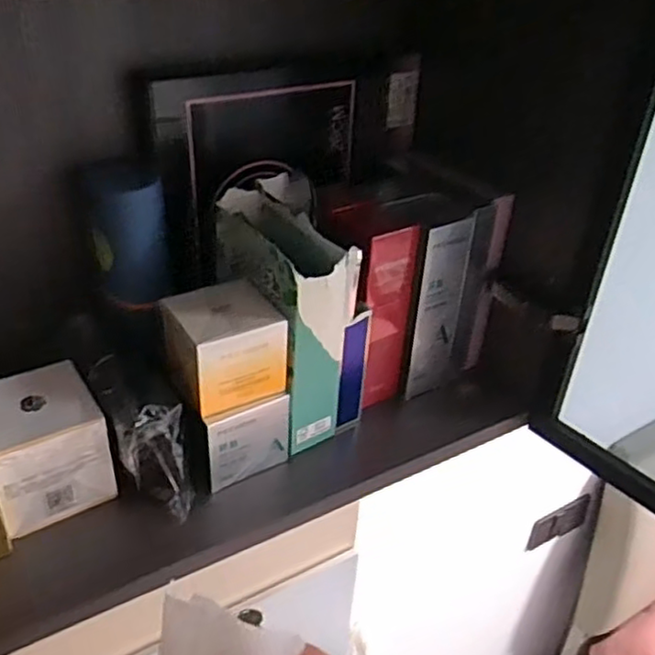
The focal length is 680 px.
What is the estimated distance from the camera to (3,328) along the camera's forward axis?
1.773ft

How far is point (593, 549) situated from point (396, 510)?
522mm

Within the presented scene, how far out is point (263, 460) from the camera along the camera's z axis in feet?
1.730

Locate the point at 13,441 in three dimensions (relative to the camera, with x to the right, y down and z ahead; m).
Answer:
(-0.205, 0.075, 0.442)

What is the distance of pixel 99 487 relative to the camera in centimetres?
48.9

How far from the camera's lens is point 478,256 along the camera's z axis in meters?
0.582

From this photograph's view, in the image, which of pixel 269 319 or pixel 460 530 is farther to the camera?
pixel 460 530

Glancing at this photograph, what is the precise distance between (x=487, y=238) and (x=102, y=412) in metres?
0.340

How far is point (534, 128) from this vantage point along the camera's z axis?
1.785 ft

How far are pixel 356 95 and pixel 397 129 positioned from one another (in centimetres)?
5.8

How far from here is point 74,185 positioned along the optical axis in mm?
537

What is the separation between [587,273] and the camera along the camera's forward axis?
0.526 m

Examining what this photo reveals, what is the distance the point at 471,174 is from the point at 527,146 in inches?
2.62

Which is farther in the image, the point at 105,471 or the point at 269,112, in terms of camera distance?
the point at 269,112

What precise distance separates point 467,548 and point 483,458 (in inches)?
11.11

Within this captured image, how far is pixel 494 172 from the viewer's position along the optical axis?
1.937 ft

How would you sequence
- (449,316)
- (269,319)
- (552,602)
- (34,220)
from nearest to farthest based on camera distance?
(269,319) < (34,220) < (449,316) < (552,602)

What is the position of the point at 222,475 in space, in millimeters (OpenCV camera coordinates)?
(-78, 111, 505)

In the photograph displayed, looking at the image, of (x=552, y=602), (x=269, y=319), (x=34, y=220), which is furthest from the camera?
(x=552, y=602)

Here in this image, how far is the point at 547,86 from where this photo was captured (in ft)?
1.714

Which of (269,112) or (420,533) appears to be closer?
(269,112)

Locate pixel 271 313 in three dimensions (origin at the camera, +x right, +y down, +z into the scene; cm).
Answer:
(-4.0, -1.0, 47.7)

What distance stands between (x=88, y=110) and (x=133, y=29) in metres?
0.070
